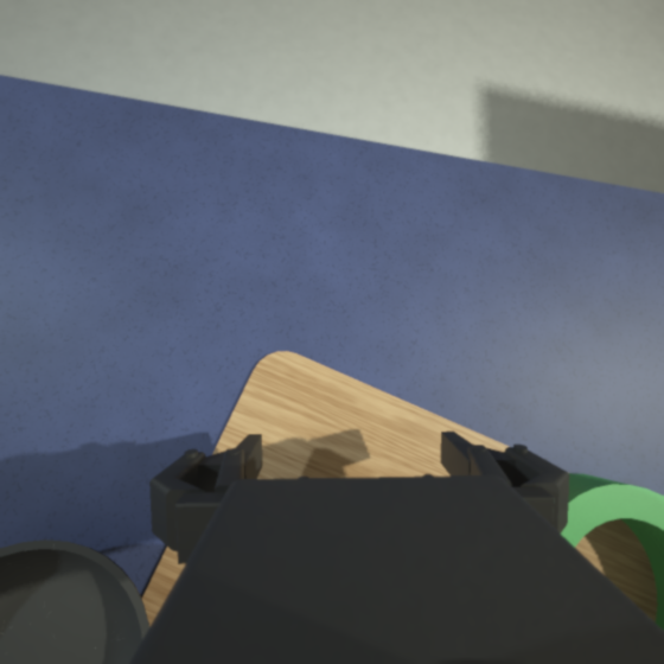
Q: Depth estimate for the point at 350,415, please. Give it in inches. Format: JSON
A: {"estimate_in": 6.3}
Q: Depth estimate for the point at 5,281, please. Give it in inches. Format: JSON
A: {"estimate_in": 6.1}
Q: Depth estimate for the bowl at 66,606, please. Give it in inches. Format: JSON
A: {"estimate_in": 5.0}
Q: Depth estimate for the point at 219,62, please. Give it in inches. Format: JSON
A: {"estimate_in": 52.4}
Q: Depth estimate for the point at 455,216, please. Give it in inches. Format: JSON
A: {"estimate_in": 7.8}
